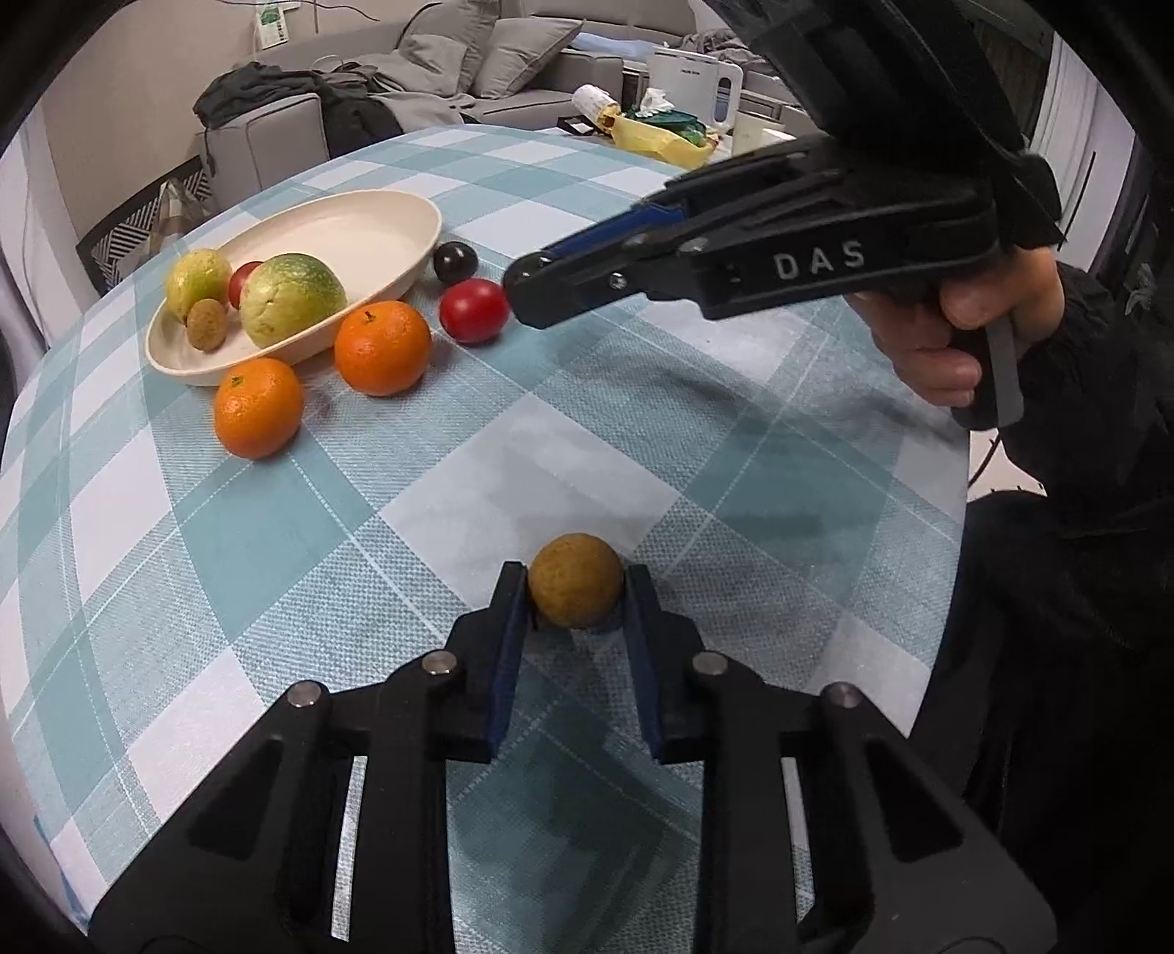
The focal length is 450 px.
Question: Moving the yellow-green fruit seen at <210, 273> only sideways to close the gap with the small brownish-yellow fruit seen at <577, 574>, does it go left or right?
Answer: right

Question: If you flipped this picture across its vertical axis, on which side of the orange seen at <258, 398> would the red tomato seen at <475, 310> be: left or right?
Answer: left

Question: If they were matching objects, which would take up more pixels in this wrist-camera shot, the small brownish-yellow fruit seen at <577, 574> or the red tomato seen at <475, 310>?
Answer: the small brownish-yellow fruit

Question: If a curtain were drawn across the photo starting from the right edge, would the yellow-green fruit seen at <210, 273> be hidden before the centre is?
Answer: no

